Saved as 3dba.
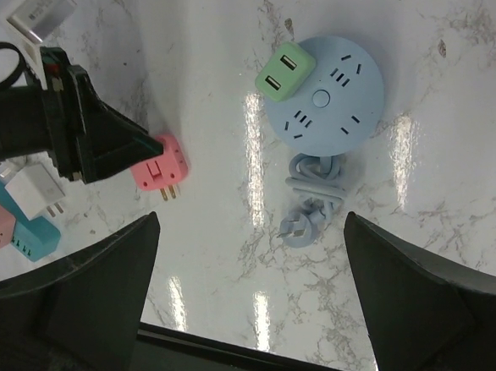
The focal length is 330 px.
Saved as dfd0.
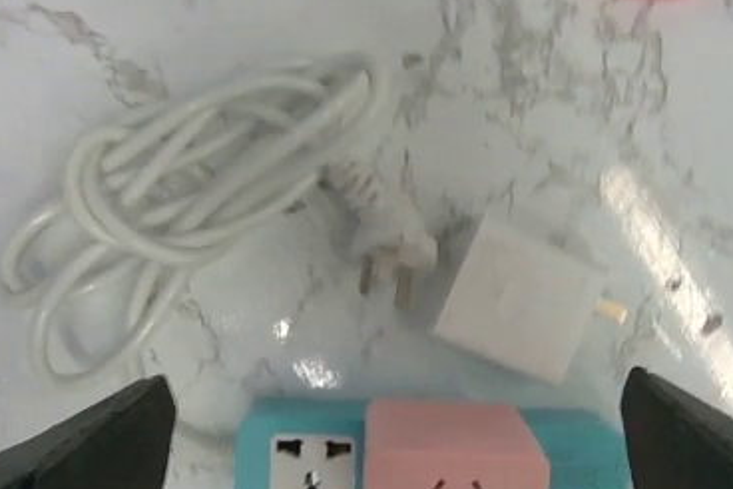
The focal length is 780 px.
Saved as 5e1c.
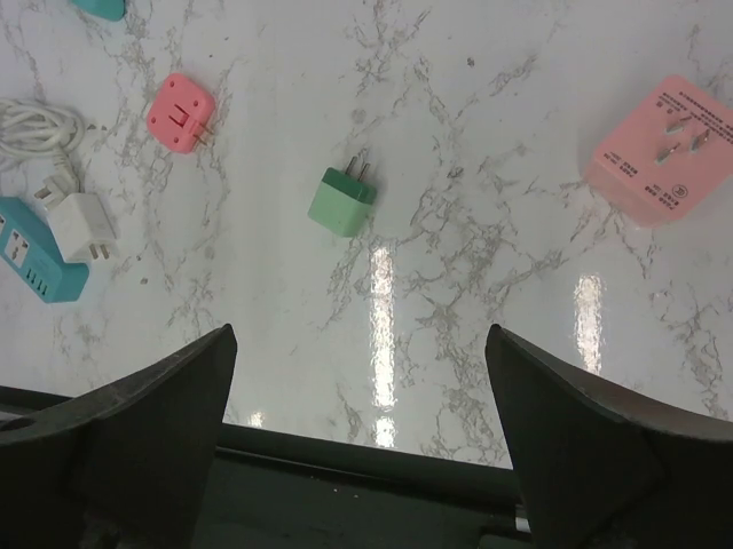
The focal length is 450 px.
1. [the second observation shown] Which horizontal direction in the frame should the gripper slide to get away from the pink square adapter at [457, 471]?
Left
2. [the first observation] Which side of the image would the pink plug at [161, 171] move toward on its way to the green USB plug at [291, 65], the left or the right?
Right
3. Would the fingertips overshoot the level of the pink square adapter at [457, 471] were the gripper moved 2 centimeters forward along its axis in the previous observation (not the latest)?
No
